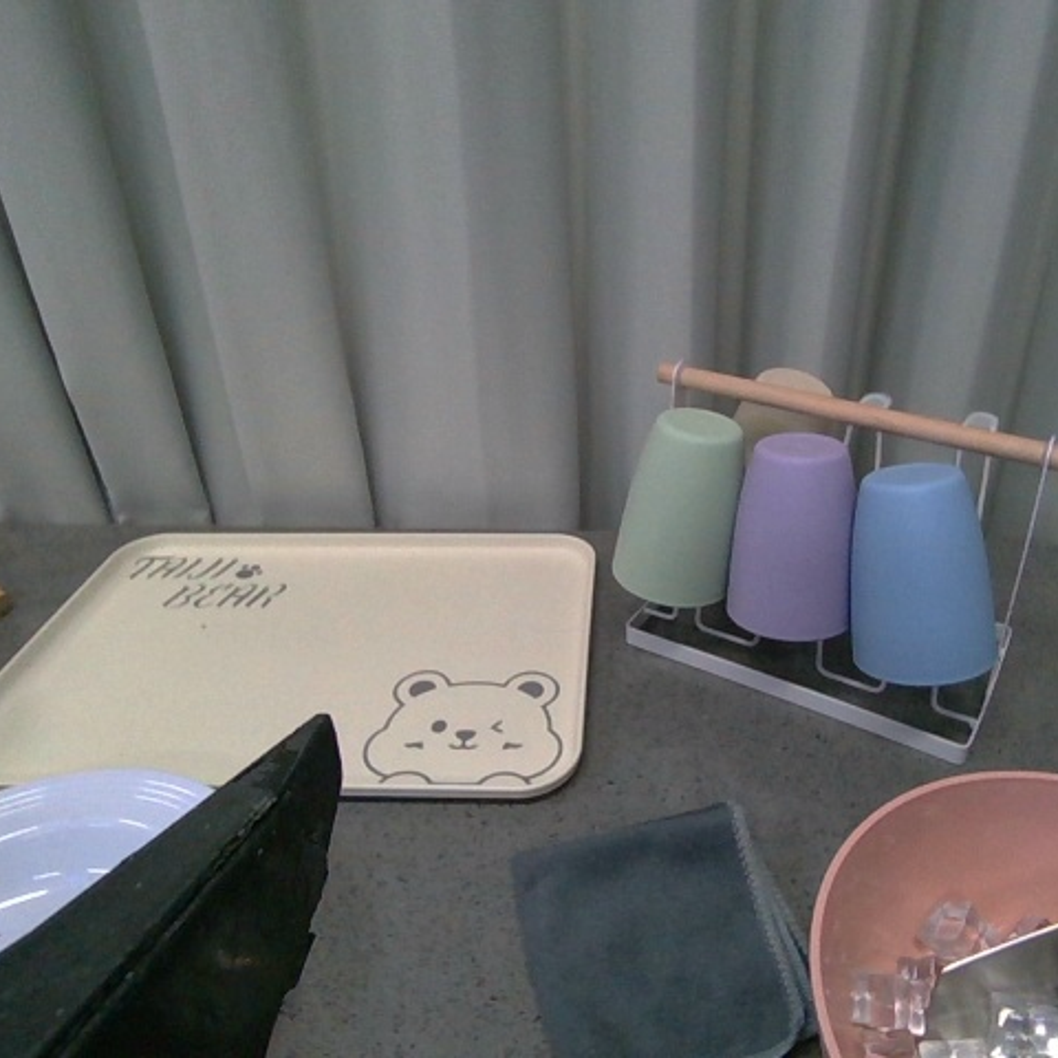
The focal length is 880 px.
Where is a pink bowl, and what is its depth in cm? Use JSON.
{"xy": [992, 838], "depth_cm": 37.5}
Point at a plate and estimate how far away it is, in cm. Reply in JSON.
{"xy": [7, 858], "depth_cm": 42.4}
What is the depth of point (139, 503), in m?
0.747
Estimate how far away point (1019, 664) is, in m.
0.588
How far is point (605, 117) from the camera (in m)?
0.608
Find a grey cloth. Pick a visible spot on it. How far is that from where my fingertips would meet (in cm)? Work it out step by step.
Where the fingertips would meet: pixel (682, 737), depth: about 10.0 cm
Grey cloth: pixel (664, 942), depth: about 40.1 cm
Ahead = object depth - fingertip depth = 40.1 - 10.0 = 30.1 cm
Right of the fingertips: about 1.5 cm
Down from the fingertips: about 16.2 cm
Total distance = sqrt(ahead^2 + right^2 + down^2) = sqrt(30.1^2 + 1.5^2 + 16.2^2) = 34.2 cm
